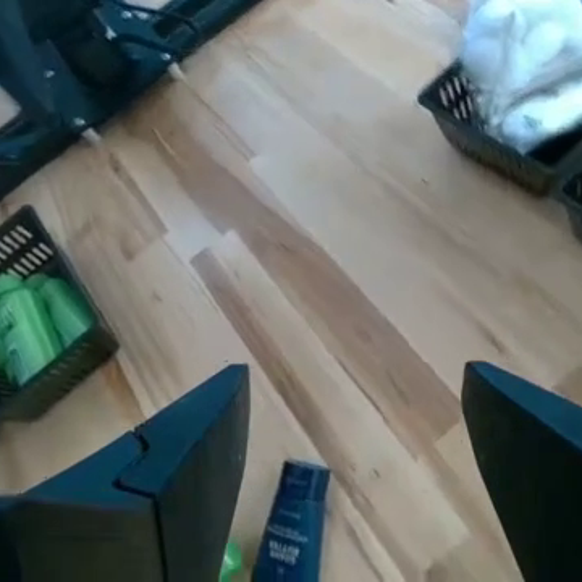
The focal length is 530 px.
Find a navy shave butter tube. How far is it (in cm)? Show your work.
Location: (293, 539)
Opposite edges: (269, 520), (322, 525)
Size in pixels = √((322 - 269)² + (525 - 520)²) = 53 px
Actual size ≈ 3.1 cm
Depth = focal length × actual size / size in pixels = 530 × 3.1 / 53 = 31.0 cm
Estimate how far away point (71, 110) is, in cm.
51.6
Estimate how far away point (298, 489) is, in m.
0.306
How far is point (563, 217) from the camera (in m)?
0.350
